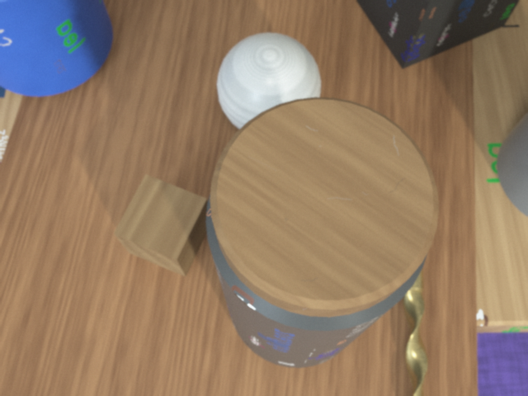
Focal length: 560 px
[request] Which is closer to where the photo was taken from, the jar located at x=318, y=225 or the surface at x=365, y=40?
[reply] The jar located at x=318, y=225
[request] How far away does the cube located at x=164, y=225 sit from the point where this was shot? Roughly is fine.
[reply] ~272 millimeters
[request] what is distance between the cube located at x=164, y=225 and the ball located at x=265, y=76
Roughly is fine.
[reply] ~89 millimeters
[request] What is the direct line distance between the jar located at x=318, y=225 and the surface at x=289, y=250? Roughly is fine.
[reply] ~10 millimeters
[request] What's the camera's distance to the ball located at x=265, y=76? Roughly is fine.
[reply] ~279 millimeters
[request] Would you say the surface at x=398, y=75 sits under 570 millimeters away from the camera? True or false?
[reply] True
